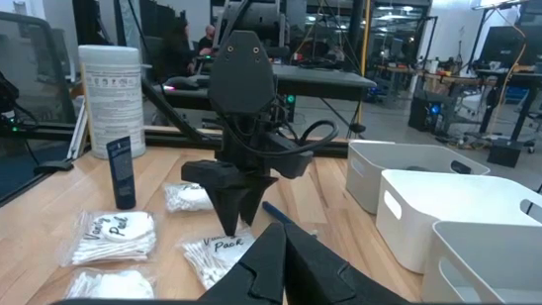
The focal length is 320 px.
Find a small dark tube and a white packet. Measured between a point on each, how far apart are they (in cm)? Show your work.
Small dark tube: pixel (118, 148), depth ≈ 43.3 cm
White packet: pixel (116, 234), depth ≈ 36.1 cm
Gap across the image ≈ 10.9 cm
Depth gap = 43.3 − 36.1 = 7.2 cm
Total distance = √(gap across the image² + depth gap²) = √(10.9² + 7.2²) = 13.1 cm
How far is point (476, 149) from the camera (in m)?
3.933
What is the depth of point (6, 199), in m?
0.464
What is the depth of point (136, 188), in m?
0.523
